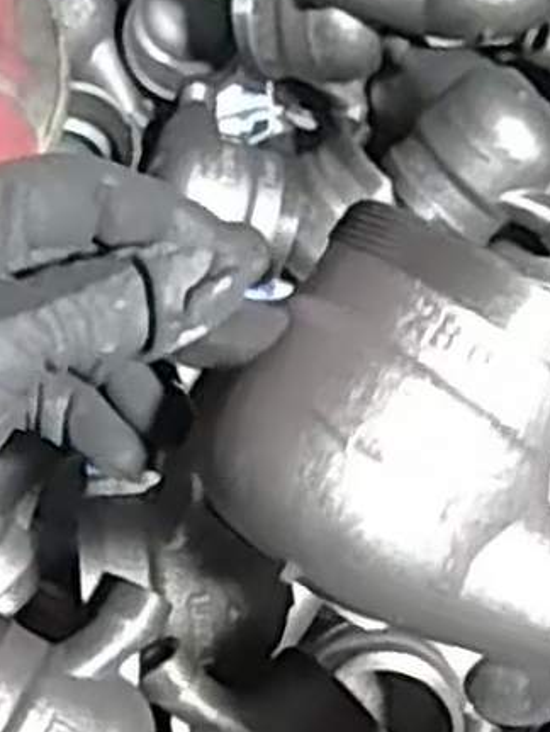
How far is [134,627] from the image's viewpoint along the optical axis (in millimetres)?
489

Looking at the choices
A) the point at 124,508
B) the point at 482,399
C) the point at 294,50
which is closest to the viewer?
the point at 482,399

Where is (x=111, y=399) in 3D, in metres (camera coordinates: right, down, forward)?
(-0.043, 0.009, 0.348)

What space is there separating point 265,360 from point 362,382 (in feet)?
0.09

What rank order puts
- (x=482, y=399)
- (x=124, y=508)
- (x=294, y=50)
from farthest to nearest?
(x=294, y=50), (x=124, y=508), (x=482, y=399)

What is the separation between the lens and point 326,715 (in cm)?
50.2

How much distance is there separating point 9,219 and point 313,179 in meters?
0.49

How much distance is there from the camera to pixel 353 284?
0.31m

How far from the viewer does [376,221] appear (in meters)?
0.33

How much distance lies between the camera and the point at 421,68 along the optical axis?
2.559 feet

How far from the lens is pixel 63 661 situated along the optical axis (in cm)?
46.9

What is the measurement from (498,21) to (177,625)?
0.40 metres

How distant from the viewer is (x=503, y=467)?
0.988 ft

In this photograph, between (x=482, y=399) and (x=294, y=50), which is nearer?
(x=482, y=399)

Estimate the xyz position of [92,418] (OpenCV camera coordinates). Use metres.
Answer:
(-0.048, 0.014, 0.348)

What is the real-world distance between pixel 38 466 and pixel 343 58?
34.9 centimetres

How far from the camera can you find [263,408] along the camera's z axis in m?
0.30

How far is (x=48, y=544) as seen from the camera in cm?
57.2

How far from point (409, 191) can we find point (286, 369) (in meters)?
0.47

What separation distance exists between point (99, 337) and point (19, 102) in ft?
1.32

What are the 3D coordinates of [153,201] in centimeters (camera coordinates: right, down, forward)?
(-3.0, -4.0, 32.8)

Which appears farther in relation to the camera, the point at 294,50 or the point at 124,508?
the point at 294,50
